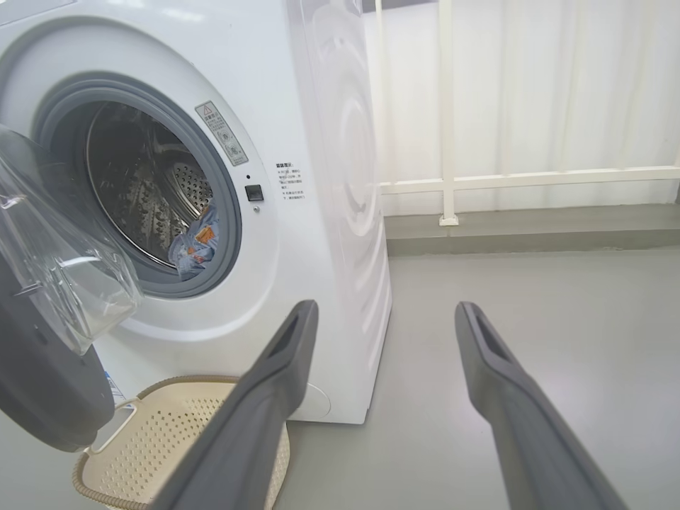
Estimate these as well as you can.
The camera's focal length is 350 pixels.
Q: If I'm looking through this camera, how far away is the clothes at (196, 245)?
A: Roughly 26.6in from the viewpoint.
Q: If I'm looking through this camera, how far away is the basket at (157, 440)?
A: Roughly 26.0in from the viewpoint.
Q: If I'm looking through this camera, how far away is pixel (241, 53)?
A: Roughly 16.1in from the viewpoint.
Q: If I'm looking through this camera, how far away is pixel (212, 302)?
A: Roughly 24.1in from the viewpoint.
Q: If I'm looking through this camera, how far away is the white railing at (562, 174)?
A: Roughly 48.7in from the viewpoint.
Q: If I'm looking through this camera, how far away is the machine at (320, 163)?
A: Roughly 18.3in from the viewpoint.
